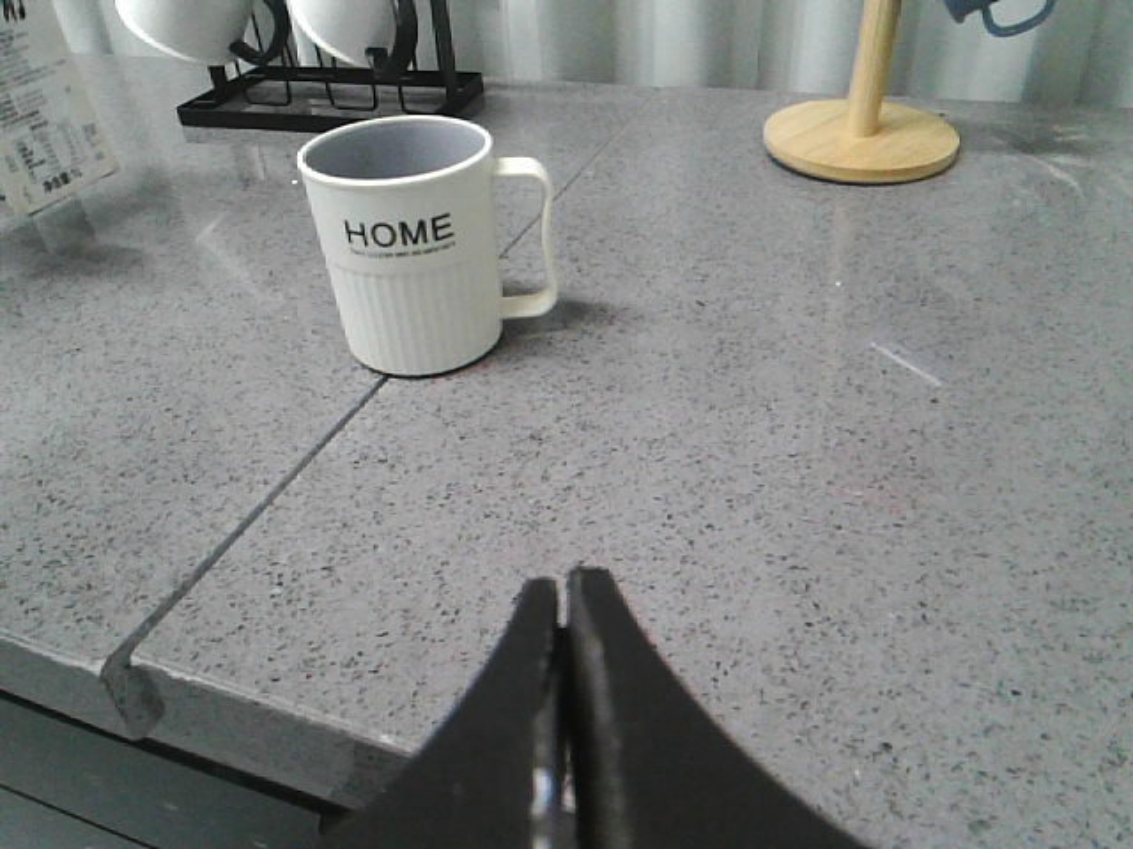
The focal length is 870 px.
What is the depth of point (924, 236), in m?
0.494
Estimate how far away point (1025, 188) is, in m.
0.538
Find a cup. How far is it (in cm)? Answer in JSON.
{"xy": [399, 186], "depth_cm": 34.4}
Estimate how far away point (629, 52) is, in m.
0.763
